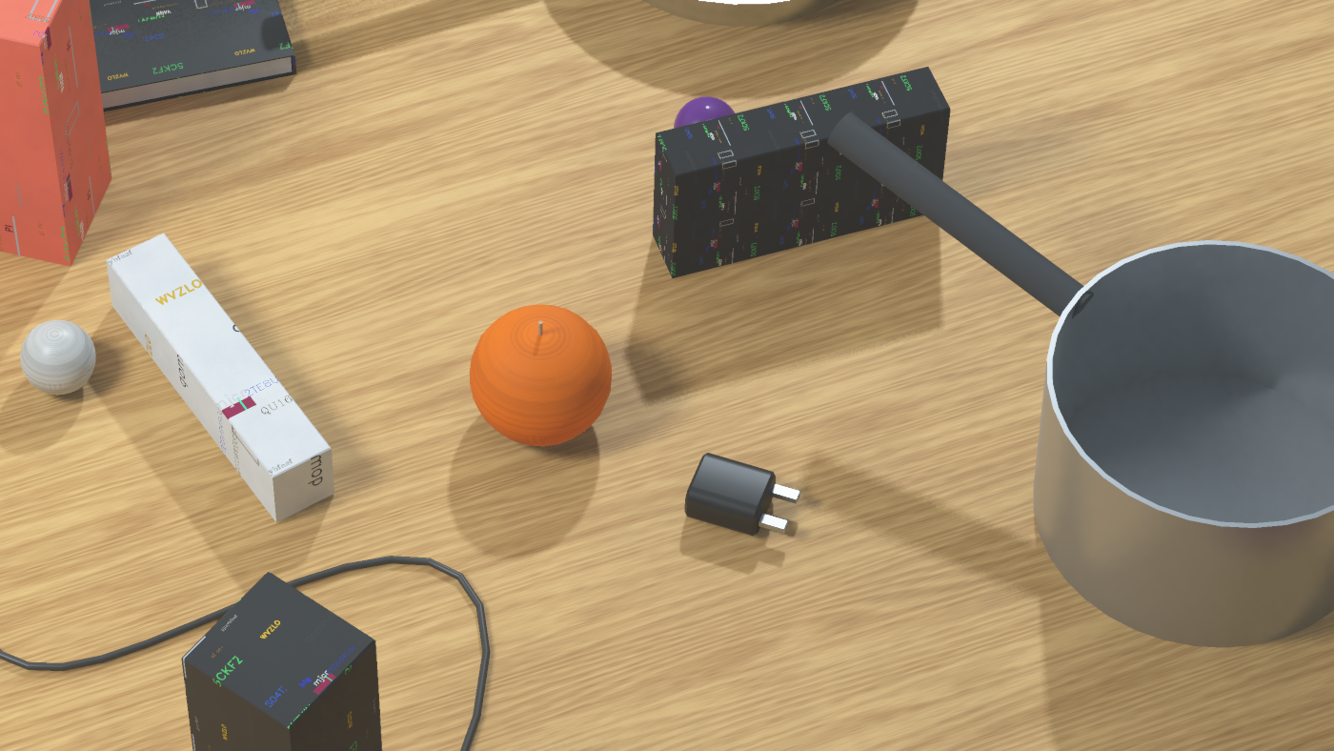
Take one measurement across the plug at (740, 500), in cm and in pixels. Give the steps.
Physical span: about 3.8 cm
Endpoints: (732, 529), (751, 465)
Span in pixels = sqrt((751 - 732)^2 + (529 - 465)^2) = 67 px
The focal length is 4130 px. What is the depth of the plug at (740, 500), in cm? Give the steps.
Depth = focal length * physical span / span in pixels = 4130 * 3.8 / 67 = 234.2 cm
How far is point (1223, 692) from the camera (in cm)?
225.7
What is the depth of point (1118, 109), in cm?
252.4
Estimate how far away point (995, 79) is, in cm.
253.8
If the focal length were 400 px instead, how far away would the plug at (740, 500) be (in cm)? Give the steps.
Depth = focal length * physical span / span in pixels = 400 * 3.8 / 67 = 22.7 cm
